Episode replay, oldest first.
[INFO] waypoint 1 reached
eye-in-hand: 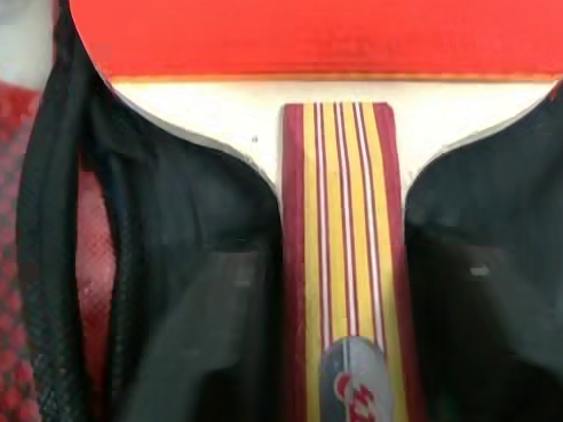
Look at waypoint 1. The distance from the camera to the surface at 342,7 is 10.9 centimetres.
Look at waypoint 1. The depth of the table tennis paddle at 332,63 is 10.7 centimetres.
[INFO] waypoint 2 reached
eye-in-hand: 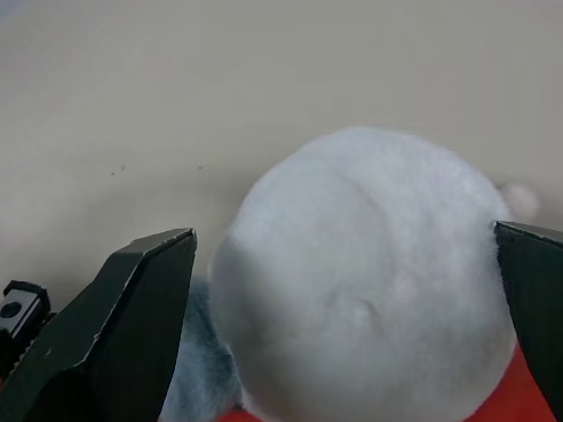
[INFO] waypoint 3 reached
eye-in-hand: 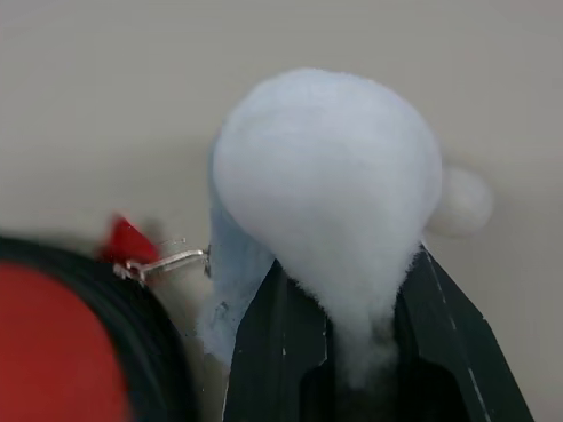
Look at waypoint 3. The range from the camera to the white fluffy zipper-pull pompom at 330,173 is 6.4 centimetres.
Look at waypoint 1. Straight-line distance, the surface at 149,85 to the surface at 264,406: 7.4 centimetres.
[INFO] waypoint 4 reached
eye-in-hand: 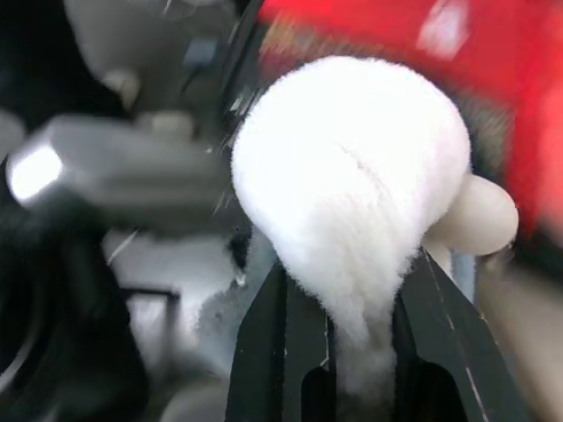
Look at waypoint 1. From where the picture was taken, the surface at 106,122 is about 11.7 centimetres away.
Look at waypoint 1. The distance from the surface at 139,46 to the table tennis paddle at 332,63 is 4.6 centimetres.
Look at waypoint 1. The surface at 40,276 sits 10.9 centimetres from the camera.
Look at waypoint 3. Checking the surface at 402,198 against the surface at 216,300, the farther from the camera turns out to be the surface at 216,300.
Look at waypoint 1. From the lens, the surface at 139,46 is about 10.5 centimetres away.
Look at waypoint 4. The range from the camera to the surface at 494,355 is 6.4 centimetres.
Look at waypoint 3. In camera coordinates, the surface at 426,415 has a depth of 6.3 centimetres.
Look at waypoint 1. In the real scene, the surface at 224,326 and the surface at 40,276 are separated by 6.7 centimetres, point to point.
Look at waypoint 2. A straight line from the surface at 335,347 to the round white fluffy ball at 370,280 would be 1.5 centimetres long.
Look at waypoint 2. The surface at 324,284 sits 9.7 centimetres from the camera.
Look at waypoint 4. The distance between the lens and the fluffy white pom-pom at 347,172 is 6.7 centimetres.
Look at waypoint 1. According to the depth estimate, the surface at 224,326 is 6.4 centimetres from the camera.
